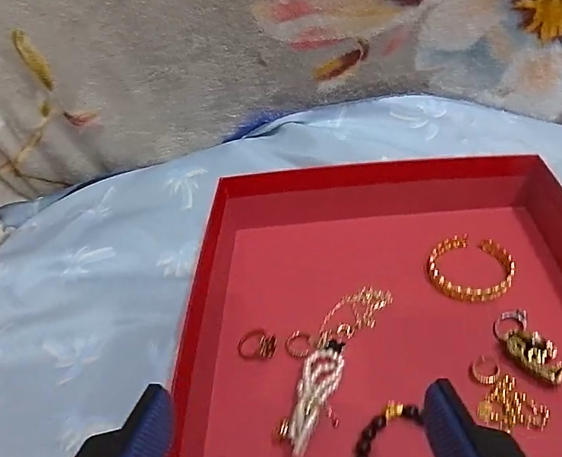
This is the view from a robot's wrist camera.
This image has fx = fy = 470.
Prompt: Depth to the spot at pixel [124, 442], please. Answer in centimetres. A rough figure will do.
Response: About 9 centimetres from the camera.

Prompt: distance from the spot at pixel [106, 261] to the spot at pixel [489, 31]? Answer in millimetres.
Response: approx 383 millimetres

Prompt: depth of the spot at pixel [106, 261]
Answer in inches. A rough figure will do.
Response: 14 inches, roughly.

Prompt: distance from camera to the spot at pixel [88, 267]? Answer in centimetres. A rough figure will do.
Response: That's 36 centimetres.

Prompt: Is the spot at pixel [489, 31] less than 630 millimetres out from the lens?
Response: yes

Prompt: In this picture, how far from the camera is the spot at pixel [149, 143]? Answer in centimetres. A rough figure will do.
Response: Its depth is about 46 centimetres.

